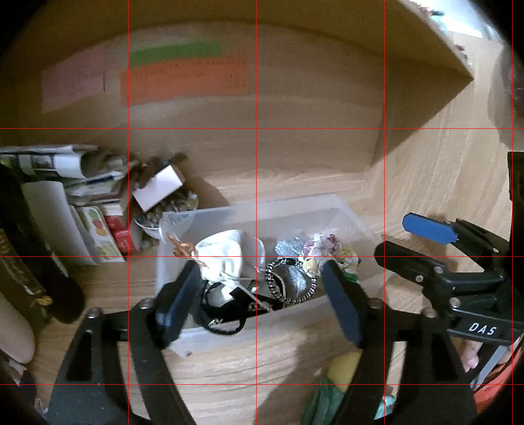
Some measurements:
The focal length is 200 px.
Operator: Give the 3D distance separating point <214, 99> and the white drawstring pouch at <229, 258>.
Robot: Close to 24.1 cm.
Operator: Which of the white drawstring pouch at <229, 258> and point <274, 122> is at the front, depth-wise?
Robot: I'd say the white drawstring pouch at <229, 258>.
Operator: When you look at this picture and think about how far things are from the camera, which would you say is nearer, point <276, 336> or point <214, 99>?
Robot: Point <276, 336> sits closer.
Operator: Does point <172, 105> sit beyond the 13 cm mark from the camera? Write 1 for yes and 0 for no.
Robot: 1
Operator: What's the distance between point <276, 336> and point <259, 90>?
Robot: Straight line: 34.7 cm.
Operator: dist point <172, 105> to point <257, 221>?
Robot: Estimated: 22.0 cm.
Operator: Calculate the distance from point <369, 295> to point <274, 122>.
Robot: Roughly 30.8 cm.
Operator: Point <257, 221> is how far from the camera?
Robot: It's 28.2 cm away.
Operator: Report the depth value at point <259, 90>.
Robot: Looks like 28.4 cm.
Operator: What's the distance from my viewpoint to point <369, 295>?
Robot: Close to 21.9 cm.
